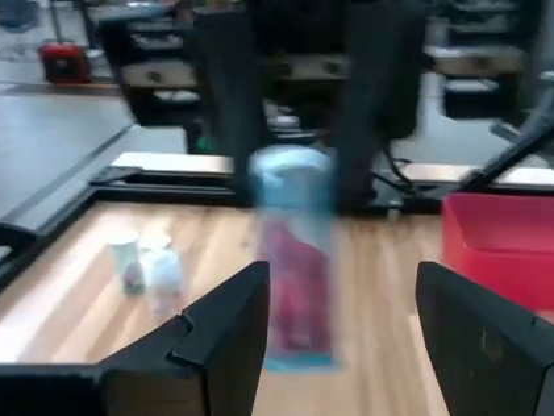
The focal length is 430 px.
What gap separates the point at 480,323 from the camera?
0.238ft

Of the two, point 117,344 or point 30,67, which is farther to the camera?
point 30,67

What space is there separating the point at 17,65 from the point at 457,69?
19.174ft

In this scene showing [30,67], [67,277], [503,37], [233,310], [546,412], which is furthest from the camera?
[30,67]

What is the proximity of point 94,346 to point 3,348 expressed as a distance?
7.8 centimetres

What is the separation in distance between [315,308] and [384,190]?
50.3cm

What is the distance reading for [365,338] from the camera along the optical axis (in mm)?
386

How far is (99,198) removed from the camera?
63.8 cm

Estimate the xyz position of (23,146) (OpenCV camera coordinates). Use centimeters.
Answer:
(-185.9, -45.0, 327.9)

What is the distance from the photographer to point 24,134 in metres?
3.52

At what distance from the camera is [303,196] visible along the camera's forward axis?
0.13 m

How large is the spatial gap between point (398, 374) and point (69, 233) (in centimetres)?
43.6

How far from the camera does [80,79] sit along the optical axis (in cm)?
482.0

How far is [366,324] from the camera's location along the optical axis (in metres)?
0.40

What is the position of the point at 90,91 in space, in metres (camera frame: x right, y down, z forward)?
(-2.007, -1.259, 4.768)

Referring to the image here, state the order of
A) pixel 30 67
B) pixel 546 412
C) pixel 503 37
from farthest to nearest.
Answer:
pixel 30 67 → pixel 503 37 → pixel 546 412

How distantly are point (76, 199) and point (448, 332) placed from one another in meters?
0.61

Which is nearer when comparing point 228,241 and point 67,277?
point 67,277

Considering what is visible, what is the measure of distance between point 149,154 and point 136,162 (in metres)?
0.04

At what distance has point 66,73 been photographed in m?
4.76

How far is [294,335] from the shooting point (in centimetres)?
11.7

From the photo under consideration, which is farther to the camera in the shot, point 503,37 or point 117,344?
point 117,344

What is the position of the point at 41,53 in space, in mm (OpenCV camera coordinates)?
(-2461, -1624, 4662)
